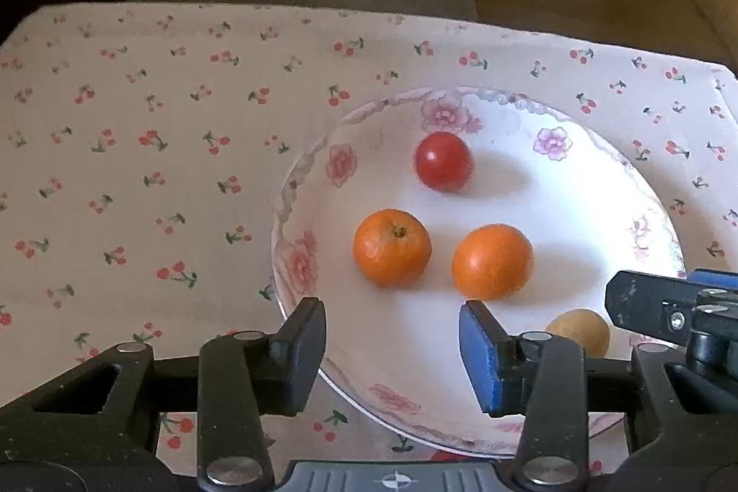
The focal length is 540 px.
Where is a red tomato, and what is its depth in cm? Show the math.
Location: (443, 160)
Edges: (420, 143), (467, 181)
Size in pixels = sqrt((467 - 420)^2 + (181 - 143)^2) = 60 px
True size: about 2.9 cm
Depth = focal length * true size / size in pixels = 540 * 2.9 / 60 = 26.1 cm
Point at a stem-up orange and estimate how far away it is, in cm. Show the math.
Location: (391, 247)
Edges: (362, 220), (419, 276)
Size in pixels = sqrt((419 - 362)^2 + (276 - 220)^2) = 80 px
True size: about 3.4 cm
Depth = focal length * true size / size in pixels = 540 * 3.4 / 80 = 22.9 cm
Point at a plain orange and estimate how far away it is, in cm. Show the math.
Location: (493, 262)
Edges: (452, 262), (533, 262)
Size in pixels = 533 - 452 = 81 px
True size: about 3.4 cm
Depth = focal length * true size / size in pixels = 540 * 3.4 / 81 = 22.7 cm
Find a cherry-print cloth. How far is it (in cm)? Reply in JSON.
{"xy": [110, 170], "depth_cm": 25.5}
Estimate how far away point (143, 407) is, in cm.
7.7
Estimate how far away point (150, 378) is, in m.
0.086
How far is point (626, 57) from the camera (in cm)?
36.0
